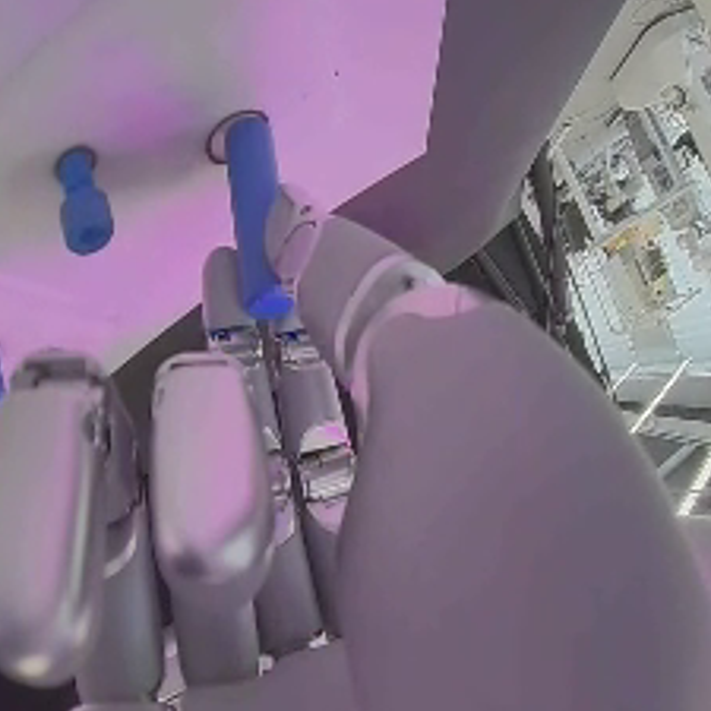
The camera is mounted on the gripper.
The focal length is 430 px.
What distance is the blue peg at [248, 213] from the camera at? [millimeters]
125 mm from the camera.
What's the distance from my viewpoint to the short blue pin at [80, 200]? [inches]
About 3.6 in.
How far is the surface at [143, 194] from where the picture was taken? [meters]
0.127 m, roughly.
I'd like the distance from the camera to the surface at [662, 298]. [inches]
About 118.1 in.
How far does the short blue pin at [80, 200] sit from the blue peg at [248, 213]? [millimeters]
Around 49 mm, point to point.
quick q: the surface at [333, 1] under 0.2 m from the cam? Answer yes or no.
Yes
